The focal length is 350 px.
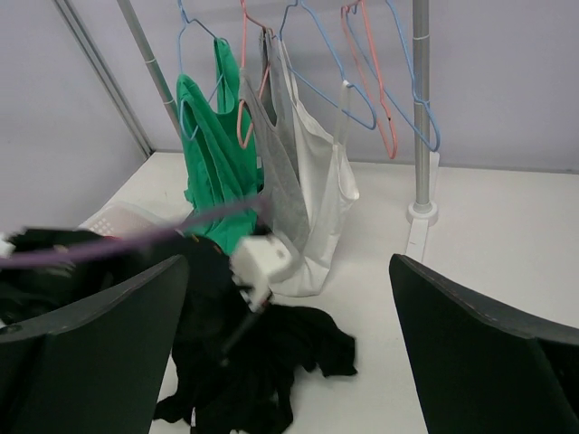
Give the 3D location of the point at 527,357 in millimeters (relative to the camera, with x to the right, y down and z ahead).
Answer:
(43, 25, 63)

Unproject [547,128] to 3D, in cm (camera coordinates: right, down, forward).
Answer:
(51.3, -18.5, 69.7)

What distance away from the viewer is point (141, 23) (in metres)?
0.83

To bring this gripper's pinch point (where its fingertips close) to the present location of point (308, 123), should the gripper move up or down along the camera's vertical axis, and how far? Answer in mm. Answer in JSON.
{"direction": "up", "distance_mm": 186}

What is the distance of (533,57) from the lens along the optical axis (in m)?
0.62

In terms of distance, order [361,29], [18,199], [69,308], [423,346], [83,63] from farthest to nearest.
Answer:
[83,63] → [18,199] → [361,29] → [423,346] → [69,308]

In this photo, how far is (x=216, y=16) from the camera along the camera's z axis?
29.87 inches

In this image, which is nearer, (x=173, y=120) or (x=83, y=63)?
(x=173, y=120)

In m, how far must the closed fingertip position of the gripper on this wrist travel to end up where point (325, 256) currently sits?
0.47

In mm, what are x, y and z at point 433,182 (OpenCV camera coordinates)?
(310, -85, 761)

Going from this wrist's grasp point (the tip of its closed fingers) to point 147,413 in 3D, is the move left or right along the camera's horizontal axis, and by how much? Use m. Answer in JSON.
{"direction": "left", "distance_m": 0.044}

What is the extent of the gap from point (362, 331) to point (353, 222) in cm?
24.3

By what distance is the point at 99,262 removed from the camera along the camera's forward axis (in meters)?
0.28

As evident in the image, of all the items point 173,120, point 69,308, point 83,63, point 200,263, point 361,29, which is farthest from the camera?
point 83,63

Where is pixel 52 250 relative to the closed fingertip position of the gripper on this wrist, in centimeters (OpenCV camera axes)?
(-18.4, 0.4, 12.2)

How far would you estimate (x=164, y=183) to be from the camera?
0.98 meters

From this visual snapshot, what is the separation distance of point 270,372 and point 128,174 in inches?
34.41

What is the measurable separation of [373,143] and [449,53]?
0.25m

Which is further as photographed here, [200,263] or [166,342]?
[200,263]

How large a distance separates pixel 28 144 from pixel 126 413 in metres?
0.96

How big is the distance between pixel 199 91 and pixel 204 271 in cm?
34.5

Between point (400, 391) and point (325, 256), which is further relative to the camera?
point (325, 256)

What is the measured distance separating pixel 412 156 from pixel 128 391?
84.2cm

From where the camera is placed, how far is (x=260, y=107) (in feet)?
1.69

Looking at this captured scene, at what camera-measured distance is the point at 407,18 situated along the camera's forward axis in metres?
0.64

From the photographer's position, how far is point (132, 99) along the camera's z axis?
1015 millimetres

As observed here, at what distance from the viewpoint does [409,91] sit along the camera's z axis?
28.97 inches
